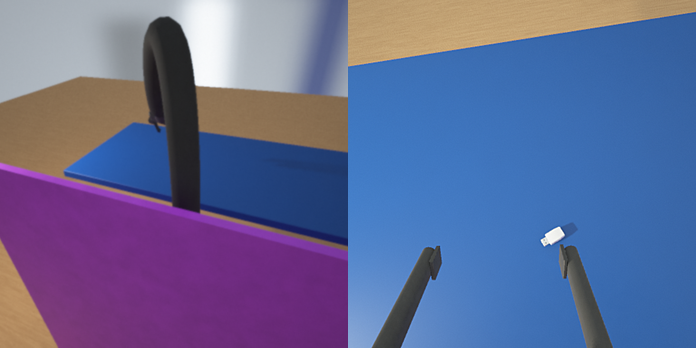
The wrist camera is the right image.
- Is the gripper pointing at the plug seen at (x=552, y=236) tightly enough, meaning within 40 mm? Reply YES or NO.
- NO
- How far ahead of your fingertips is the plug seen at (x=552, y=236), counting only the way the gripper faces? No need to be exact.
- 104 mm
